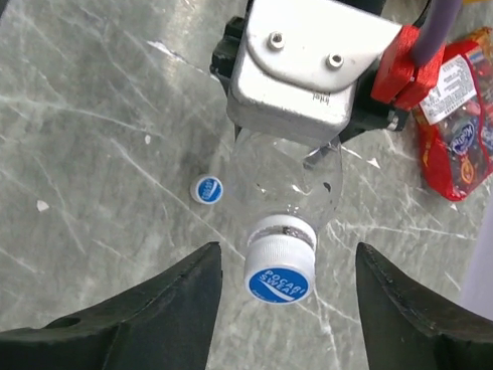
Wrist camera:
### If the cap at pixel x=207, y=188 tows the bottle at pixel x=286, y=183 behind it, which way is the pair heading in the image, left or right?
left

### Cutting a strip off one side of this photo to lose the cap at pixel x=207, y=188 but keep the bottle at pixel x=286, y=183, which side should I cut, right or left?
left

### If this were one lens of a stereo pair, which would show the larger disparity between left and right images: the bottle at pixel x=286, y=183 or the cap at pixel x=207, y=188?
the bottle

